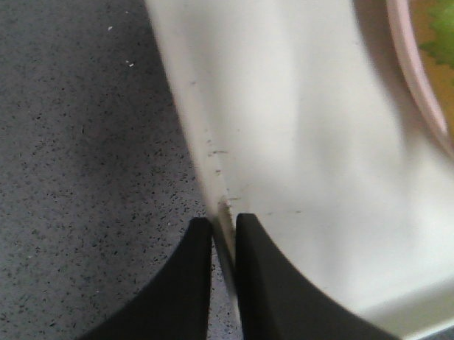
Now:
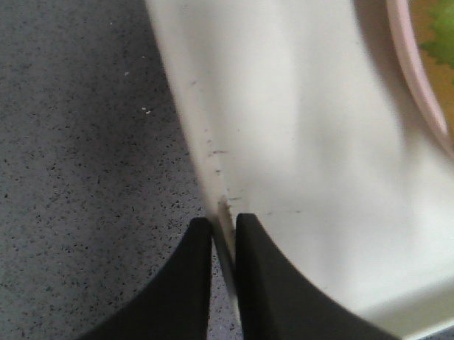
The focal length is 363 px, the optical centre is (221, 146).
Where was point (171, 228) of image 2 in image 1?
[154, 176]
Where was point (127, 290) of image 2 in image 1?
[111, 233]
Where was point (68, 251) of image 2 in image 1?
[53, 197]
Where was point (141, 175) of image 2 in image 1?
[125, 125]
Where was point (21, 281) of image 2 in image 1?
[7, 225]
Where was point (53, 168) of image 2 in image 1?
[39, 119]
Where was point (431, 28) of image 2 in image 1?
moved
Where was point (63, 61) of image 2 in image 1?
[49, 18]
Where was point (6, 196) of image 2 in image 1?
out of view
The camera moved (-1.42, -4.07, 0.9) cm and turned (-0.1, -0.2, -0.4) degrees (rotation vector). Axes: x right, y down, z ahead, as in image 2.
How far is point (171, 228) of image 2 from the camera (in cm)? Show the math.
Same point in image 1: (154, 176)
Lens distortion: small
With the camera's turn undone = (154, 176) rotated by (0.1, 0.2, 0.4) degrees = (155, 175)
Parallax in y = 175 − 228 = -53 px
Pixels from centre = 175 − 146 = 29 px
Depth = (focal length × move down − pixels from centre × move ahead) ÷ parallax = (363 × (-4.07) − 29 × 0.9) ÷ (-53) = (-1477.41 − 26.1) ÷ (-53) = -1503.51 ÷ (-53) = 28.4 cm
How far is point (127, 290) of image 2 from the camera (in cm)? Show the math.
Same point in image 1: (111, 233)
Lens distortion: small
With the camera's turn undone = (111, 233) rotated by (0.1, 0.2, 0.4) degrees = (112, 231)
Parallax in y = 231 − 290 = -59 px
Pixels from centre = 231 − 146 = 85 px
Depth = (focal length × move down − pixels from centre × move ahead) ÷ parallax = (363 × (-4.07) − 85 × 0.9) ÷ (-59) = (-1477.41 − 76.5) ÷ (-59) = -1553.91 ÷ (-59) = 26.3 cm
